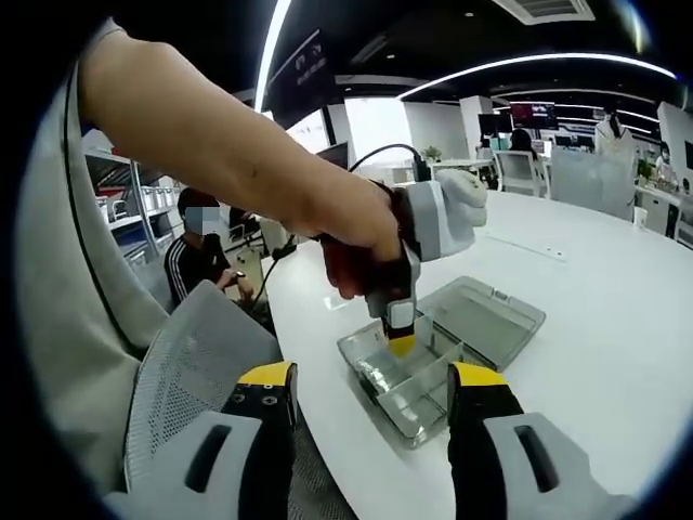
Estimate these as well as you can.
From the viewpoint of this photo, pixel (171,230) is 2.4 meters away.
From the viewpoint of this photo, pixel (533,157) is 1.4 meters away.
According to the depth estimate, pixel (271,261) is 0.8 meters from the camera.
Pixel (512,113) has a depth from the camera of 1.9 meters.
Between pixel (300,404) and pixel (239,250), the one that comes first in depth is pixel (300,404).
